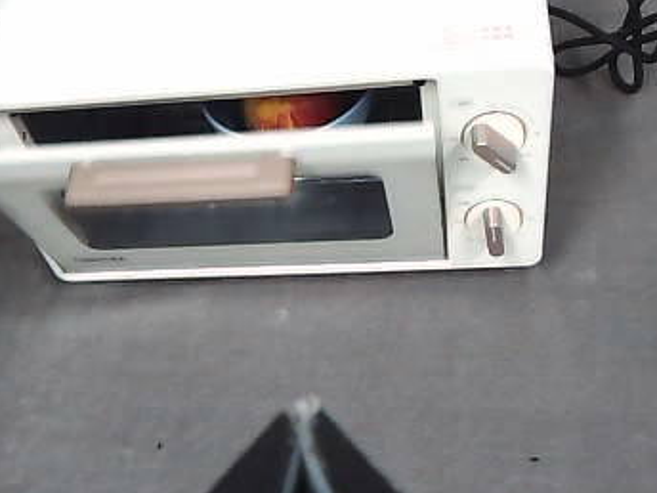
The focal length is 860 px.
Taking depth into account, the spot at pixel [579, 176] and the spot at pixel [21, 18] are 42.9 centimeters apart.
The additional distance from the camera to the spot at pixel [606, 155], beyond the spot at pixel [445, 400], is 12.5 centimeters.
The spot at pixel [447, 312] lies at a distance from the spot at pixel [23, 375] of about 31.6 centimeters.
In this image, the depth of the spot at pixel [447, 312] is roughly 62.3 centimeters.
